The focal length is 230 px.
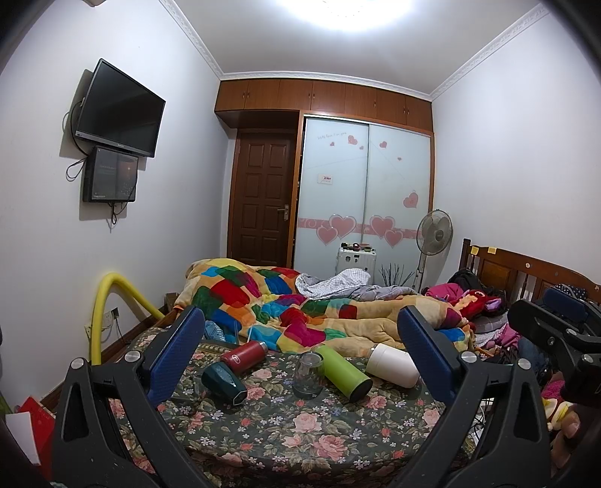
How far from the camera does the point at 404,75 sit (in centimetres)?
185.0

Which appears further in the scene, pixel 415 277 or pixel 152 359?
pixel 415 277

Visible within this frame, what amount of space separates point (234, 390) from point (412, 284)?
2.43m

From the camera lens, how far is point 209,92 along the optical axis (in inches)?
79.60

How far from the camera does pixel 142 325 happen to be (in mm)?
1358

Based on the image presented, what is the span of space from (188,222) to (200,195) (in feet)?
1.27

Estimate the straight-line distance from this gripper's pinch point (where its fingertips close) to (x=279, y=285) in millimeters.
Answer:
1176

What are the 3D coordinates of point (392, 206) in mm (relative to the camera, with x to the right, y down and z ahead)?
(995, -389, 2372)

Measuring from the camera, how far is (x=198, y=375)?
0.47 metres

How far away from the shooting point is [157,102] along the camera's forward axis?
45.83 inches

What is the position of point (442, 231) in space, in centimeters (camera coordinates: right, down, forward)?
(129.9, -9.2, 184.7)

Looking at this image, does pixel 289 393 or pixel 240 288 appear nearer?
pixel 289 393

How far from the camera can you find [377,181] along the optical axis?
92.52 inches

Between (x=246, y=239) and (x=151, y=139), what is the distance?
6.632 feet

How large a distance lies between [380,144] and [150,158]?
224.1 centimetres

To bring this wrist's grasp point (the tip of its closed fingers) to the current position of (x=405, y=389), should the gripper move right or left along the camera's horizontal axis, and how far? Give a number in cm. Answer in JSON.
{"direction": "right", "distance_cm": 25.8}

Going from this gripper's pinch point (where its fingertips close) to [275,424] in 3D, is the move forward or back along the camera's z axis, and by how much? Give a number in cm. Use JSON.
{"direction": "forward", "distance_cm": 21.8}

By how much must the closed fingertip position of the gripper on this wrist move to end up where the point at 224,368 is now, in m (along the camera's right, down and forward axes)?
(-0.166, 0.238, 0.293)

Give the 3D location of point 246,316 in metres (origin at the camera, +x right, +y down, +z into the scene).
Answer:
(-0.222, 0.306, 0.892)

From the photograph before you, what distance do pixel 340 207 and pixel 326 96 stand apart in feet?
4.23

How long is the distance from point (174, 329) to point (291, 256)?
2.40 metres

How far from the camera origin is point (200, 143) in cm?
213.6

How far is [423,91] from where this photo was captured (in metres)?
2.07

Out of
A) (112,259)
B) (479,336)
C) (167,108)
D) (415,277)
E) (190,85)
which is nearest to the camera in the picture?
(479,336)

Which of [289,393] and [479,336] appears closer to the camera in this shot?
[289,393]

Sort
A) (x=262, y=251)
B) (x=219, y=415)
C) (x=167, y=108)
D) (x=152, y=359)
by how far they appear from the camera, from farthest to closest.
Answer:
(x=262, y=251) → (x=167, y=108) → (x=219, y=415) → (x=152, y=359)

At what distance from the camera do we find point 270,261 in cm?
313.0
